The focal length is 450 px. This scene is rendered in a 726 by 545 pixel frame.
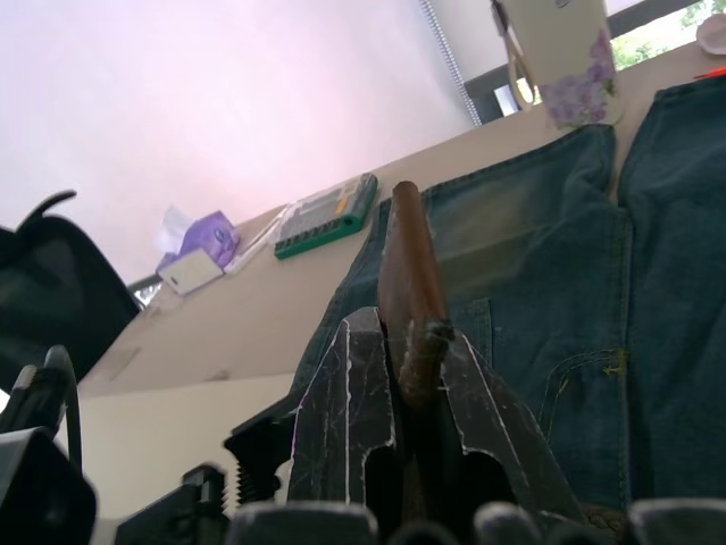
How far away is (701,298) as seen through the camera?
0.239 m

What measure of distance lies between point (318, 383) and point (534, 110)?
0.562 metres

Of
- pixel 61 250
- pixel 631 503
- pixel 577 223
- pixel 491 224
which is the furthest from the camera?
pixel 61 250

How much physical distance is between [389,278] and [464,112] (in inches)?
31.14

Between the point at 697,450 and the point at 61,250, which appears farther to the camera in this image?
the point at 61,250

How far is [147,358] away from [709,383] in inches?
25.06

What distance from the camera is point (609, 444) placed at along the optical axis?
20.9cm

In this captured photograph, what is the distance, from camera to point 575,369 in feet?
0.816

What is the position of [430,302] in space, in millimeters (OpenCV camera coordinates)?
(9, 4, 59)

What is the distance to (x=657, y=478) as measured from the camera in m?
0.191

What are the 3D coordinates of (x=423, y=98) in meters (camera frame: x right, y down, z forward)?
(0.109, -0.312, 0.798)

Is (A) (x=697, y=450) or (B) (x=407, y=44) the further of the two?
(B) (x=407, y=44)

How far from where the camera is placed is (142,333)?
0.715m

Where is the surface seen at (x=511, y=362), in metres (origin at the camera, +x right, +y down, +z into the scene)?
(0.094, 0.058, 0.281)

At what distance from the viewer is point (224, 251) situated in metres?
0.740

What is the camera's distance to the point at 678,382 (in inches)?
8.46

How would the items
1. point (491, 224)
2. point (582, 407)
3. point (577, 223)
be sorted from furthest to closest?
point (491, 224) > point (577, 223) > point (582, 407)

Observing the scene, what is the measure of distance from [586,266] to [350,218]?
0.326 metres

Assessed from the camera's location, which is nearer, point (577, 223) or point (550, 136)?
point (577, 223)

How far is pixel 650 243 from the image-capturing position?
28.1cm

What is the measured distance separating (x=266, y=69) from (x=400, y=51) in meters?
0.267

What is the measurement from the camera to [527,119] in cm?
53.6

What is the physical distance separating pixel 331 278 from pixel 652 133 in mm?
339
